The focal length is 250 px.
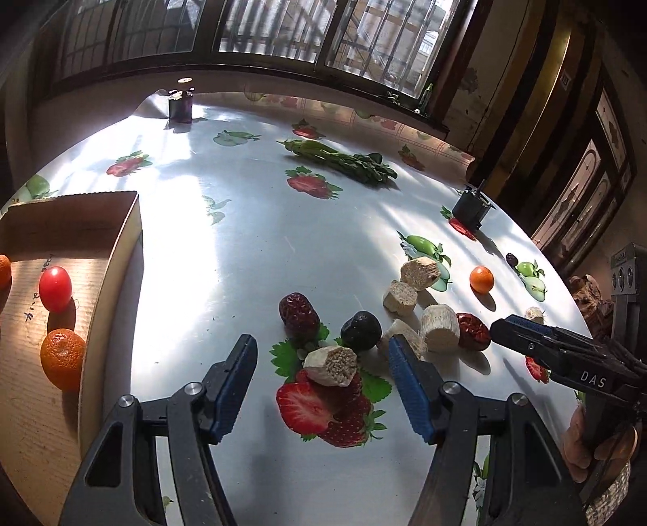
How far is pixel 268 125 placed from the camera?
0.462 meters

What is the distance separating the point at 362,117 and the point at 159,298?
1.881 ft

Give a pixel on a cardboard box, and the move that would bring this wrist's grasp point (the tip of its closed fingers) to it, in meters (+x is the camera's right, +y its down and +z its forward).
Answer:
(121, 251), offset (-0.136, -0.049, -0.002)

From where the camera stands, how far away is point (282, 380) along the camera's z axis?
0.136 metres

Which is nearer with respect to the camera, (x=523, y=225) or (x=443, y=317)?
(x=443, y=317)

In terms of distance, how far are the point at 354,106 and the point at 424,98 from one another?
43.5 centimetres

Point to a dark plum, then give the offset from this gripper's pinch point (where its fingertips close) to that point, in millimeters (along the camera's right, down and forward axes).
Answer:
(361,330), offset (25, 1, 22)

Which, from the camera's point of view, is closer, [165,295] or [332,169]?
[165,295]

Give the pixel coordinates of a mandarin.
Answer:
[63,358]

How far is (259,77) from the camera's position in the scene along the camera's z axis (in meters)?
0.852

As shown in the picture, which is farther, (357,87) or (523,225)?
(523,225)

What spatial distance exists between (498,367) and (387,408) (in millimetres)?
138

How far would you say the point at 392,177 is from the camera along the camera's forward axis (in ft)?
1.398

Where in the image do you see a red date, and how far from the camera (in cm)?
(298, 314), 14.9 cm

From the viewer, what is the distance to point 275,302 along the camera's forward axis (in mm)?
172

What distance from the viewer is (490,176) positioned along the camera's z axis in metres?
1.089

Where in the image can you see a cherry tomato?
(56, 289)

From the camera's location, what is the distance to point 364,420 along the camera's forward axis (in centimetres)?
13.0

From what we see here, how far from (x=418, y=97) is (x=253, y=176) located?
1.307m

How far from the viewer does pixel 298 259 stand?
20.7 cm

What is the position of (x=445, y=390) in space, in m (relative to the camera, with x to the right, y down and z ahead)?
(0.042, 0.040, 0.070)

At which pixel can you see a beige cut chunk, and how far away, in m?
(332,365), 0.128 m

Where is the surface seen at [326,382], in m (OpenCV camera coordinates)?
(0.002, 0.061, 0.128)
